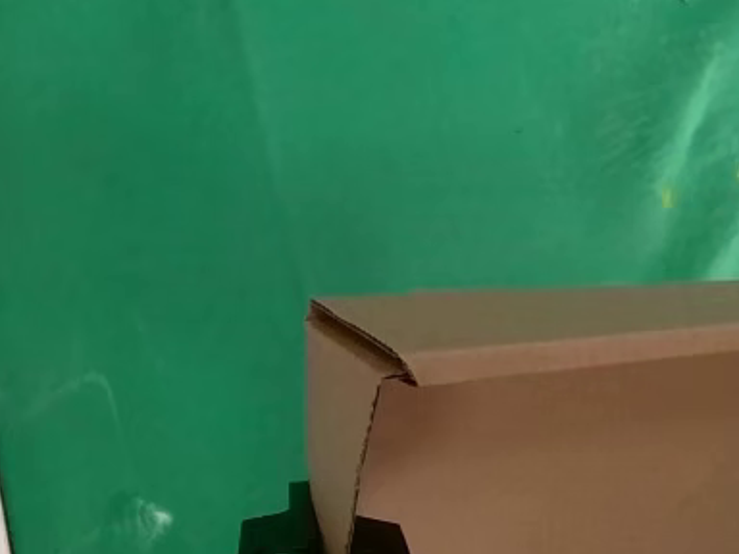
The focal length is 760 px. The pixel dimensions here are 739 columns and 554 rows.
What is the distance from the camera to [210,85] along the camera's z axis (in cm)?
29.3

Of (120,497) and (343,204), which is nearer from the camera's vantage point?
(120,497)

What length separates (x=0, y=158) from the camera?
251mm

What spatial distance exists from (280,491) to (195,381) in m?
0.055

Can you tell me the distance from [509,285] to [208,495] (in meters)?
0.166

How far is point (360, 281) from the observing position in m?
0.320

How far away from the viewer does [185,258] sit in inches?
11.13

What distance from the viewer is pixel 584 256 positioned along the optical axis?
1.249 ft

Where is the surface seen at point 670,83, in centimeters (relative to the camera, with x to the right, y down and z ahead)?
(16.2, -10.5, 41.9)

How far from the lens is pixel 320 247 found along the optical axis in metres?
0.312

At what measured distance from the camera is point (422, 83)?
345mm

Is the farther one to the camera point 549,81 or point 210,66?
point 549,81

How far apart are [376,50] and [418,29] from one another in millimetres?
27

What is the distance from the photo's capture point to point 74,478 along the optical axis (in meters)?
0.256

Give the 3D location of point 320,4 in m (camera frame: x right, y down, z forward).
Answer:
(-0.021, -0.118, 0.322)

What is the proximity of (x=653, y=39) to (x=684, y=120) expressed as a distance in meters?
0.047

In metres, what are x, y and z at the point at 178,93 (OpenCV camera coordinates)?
(-0.075, -0.072, 0.286)

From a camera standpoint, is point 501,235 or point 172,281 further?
point 501,235

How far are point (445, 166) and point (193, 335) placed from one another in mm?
141

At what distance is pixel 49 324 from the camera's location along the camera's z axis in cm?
25.5
